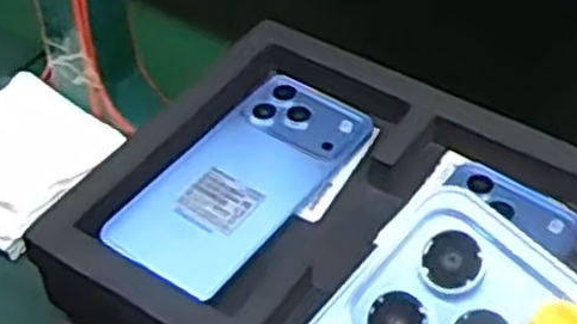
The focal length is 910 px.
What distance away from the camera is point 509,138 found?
0.538m

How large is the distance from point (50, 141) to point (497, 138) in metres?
0.306

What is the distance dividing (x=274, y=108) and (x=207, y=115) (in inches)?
1.59

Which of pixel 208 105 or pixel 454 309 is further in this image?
pixel 208 105

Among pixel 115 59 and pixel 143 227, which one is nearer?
pixel 143 227

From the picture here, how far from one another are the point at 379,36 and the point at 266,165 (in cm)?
37.0

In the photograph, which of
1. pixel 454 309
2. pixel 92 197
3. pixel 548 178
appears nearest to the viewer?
pixel 454 309

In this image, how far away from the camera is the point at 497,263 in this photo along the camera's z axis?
0.726 ft

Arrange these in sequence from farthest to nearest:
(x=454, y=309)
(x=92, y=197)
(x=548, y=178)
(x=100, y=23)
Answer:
1. (x=100, y=23)
2. (x=548, y=178)
3. (x=92, y=197)
4. (x=454, y=309)

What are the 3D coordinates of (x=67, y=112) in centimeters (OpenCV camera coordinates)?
(-16.0, -3.6, 64.9)

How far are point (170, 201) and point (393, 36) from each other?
1.361ft

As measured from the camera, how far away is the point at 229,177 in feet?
1.661

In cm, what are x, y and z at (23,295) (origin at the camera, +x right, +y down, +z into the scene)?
(-15.9, 8.0, 54.5)

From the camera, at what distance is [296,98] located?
0.550m

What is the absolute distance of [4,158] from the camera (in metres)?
0.618

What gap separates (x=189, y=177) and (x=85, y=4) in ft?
0.473

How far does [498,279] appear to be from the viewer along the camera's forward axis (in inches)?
8.67

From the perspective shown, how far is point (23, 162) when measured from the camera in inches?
24.42

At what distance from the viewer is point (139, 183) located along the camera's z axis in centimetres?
49.8

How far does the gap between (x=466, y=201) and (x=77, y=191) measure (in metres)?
0.293

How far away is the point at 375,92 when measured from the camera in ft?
1.819

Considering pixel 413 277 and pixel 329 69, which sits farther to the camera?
pixel 329 69

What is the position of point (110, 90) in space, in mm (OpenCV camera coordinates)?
(-121, -49, 612)
